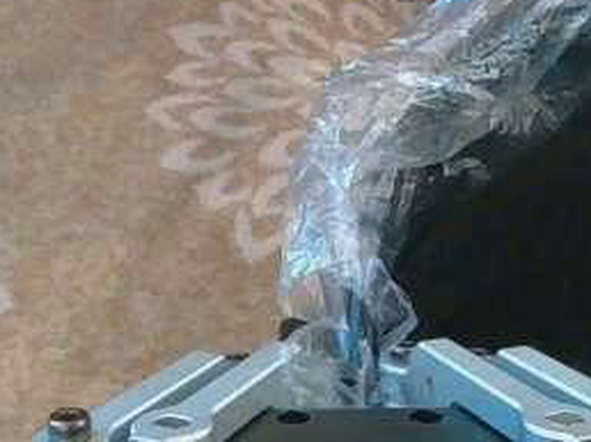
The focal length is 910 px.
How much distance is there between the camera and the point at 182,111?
725mm

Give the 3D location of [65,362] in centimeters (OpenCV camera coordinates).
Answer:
(-14.2, 8.7, 57.4)

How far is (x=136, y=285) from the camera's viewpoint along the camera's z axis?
2.022ft

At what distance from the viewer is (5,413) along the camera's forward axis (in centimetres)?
54.8

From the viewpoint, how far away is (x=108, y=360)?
57.9cm

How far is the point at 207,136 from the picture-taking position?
0.712 metres

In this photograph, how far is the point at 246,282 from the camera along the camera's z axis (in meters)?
0.629

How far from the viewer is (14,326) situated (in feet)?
1.916

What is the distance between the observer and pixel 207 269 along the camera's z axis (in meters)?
0.632

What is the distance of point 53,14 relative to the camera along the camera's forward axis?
78.0 cm
